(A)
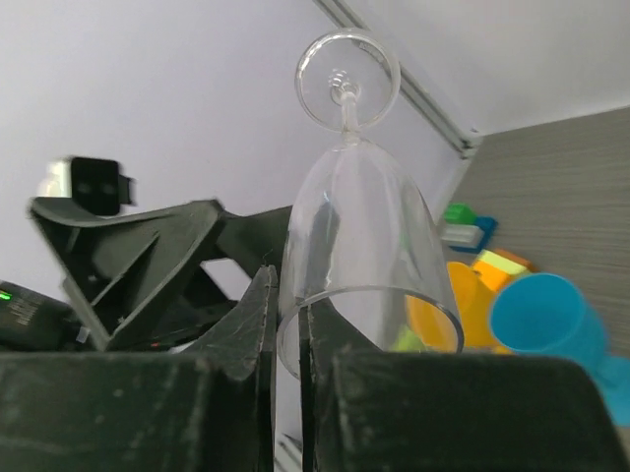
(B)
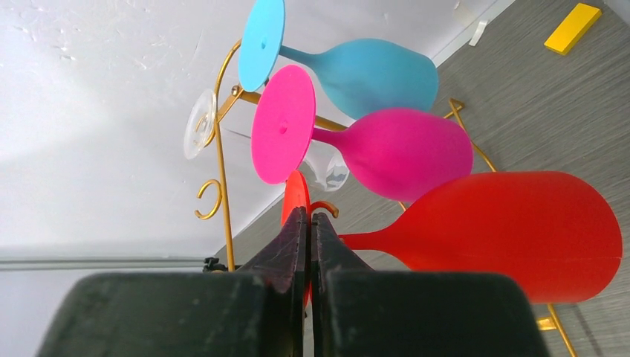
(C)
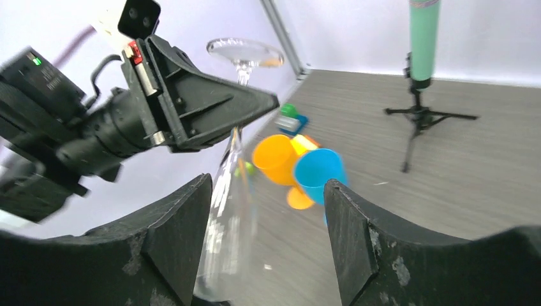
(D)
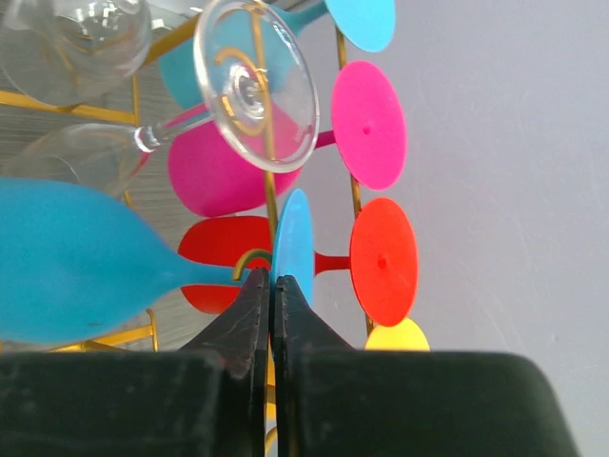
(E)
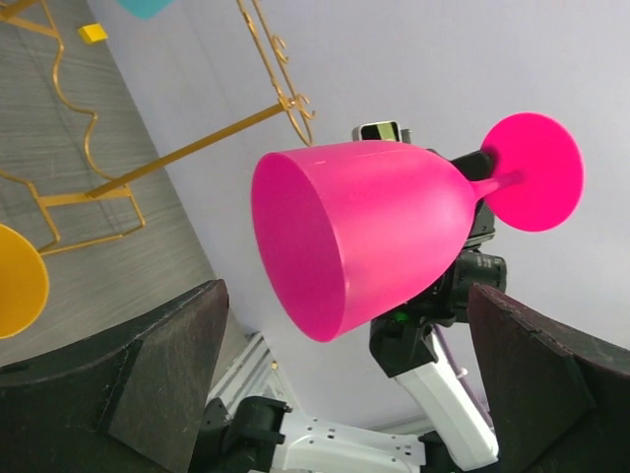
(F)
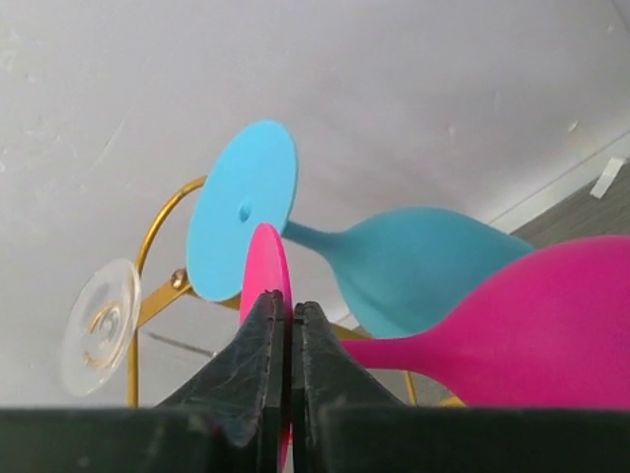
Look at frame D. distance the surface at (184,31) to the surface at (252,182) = 0.109 meters
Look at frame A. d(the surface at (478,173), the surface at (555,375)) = 0.879 meters
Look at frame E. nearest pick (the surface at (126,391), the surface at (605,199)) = the surface at (126,391)
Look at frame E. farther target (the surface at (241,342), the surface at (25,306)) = the surface at (241,342)
